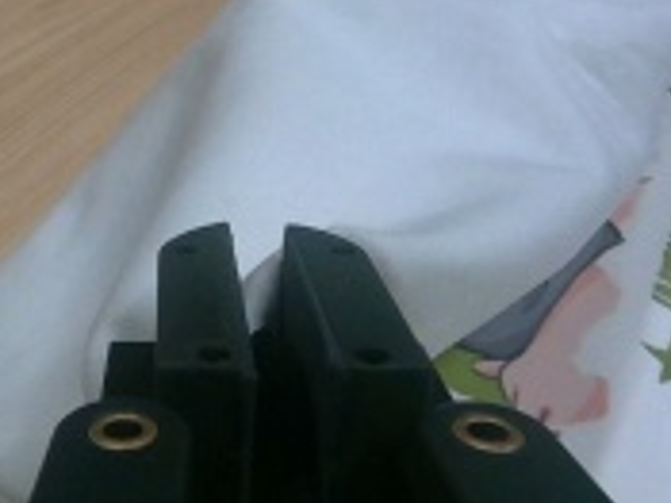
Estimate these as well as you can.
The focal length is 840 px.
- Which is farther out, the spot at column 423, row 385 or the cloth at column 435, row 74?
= cloth at column 435, row 74
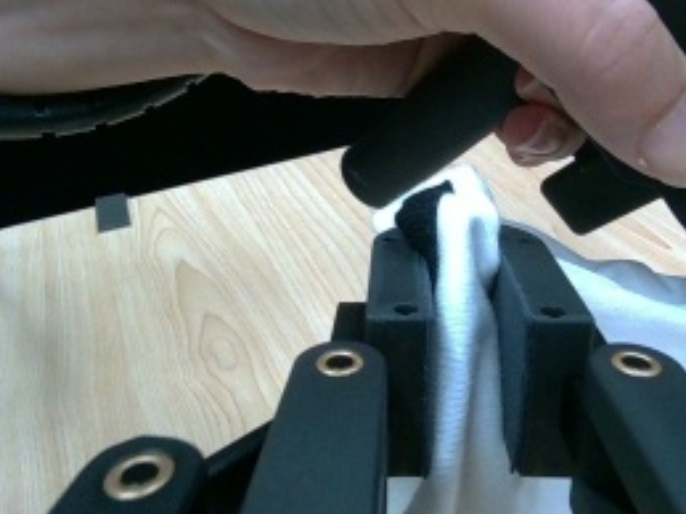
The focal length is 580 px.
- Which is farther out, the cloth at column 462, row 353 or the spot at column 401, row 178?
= spot at column 401, row 178
